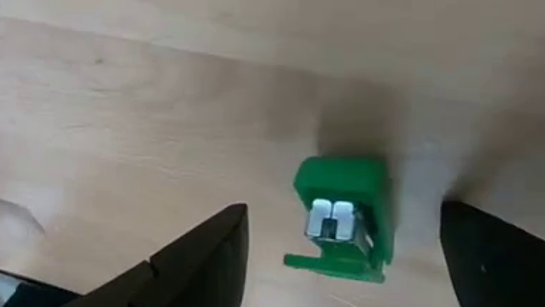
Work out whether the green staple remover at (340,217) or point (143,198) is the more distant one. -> Point (143,198)
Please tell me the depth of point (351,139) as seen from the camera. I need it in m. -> Approximately 0.096 meters
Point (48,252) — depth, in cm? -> Approximately 20.5 centimeters
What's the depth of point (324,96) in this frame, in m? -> Approximately 0.089 meters
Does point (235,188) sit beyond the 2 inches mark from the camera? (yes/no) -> Yes
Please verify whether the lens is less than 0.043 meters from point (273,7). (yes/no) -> No
